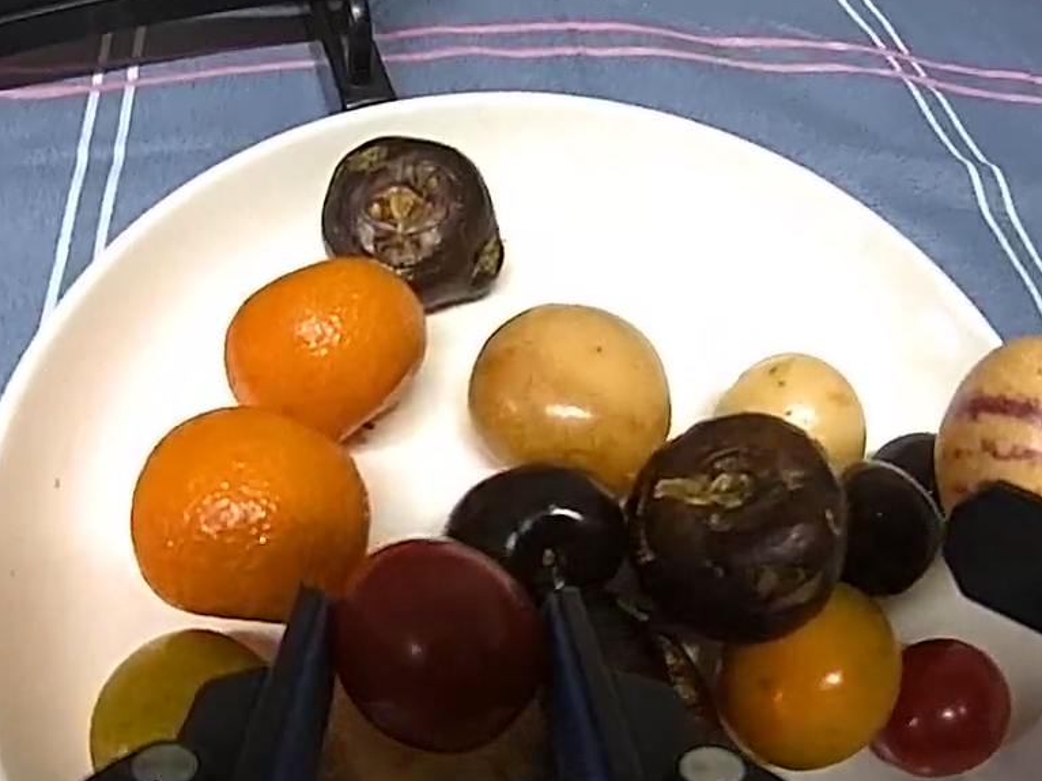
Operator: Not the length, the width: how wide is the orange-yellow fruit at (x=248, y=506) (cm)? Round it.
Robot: 4 cm
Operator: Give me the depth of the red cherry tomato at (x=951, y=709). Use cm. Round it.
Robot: 14 cm
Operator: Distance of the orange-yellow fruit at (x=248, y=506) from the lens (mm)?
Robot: 141 mm
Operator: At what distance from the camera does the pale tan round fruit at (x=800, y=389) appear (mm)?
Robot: 169 mm
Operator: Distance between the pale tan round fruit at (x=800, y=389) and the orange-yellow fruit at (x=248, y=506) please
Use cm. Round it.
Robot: 12 cm
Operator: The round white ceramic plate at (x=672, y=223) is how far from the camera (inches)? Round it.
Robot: 9 in
